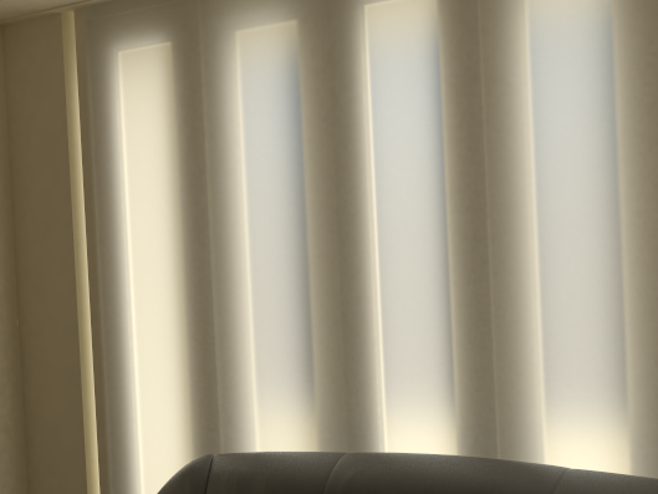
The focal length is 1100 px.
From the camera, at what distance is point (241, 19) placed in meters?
3.99

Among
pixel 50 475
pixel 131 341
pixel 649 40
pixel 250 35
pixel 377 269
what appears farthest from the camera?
pixel 50 475

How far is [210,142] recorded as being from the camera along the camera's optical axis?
408 centimetres

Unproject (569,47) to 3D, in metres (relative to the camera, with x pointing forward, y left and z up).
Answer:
(3.39, -0.72, 0.60)

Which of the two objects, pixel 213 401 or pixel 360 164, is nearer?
pixel 360 164

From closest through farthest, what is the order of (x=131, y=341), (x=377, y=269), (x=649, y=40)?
(x=649, y=40), (x=377, y=269), (x=131, y=341)

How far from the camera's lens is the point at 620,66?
10.9ft

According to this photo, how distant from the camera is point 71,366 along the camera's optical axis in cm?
450

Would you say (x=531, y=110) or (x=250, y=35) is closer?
(x=531, y=110)

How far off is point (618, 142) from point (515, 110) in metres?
0.34

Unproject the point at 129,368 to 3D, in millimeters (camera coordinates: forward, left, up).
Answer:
(4312, 787, -482)

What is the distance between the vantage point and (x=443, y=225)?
11.8 feet

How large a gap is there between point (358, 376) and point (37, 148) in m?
1.76

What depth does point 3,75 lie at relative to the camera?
464 centimetres

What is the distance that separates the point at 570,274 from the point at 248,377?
1.26 metres

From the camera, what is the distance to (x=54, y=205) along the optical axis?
4527mm

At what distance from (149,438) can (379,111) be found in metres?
1.58

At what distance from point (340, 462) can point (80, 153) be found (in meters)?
1.83

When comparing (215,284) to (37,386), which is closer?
(215,284)

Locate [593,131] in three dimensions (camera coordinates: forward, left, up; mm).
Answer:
(3355, -787, 343)

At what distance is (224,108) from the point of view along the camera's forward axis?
4045 mm

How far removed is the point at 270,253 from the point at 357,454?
83 centimetres

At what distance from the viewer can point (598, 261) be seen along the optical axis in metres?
3.36
